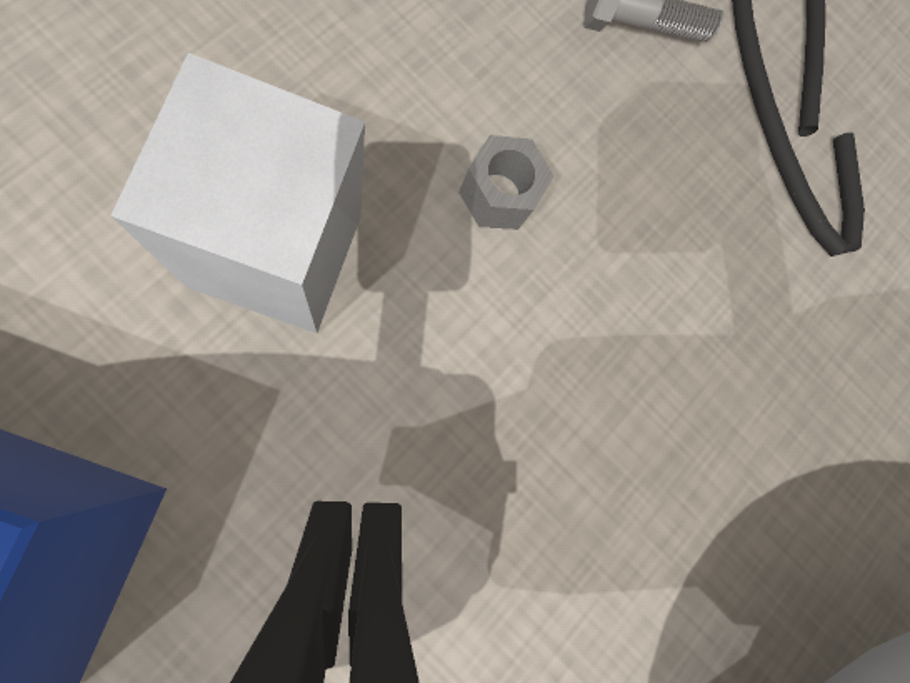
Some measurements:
How far left or right of the fingertips is the nut at pixel [515, 169] (m)?
0.051 meters right
Which would be closer to the fingertips, the bolt at pixel [652, 14] or the block at pixel [247, 192]?
the block
Move the jaws to point at point [409, 442]: how far each way (m)?
0.014 meters right; 0.003 meters up
How would you describe where point [587, 548] is, relative to the fingers, on all three gripper axes (m)?
0.074 meters right; 0.032 meters down; 0.029 meters forward
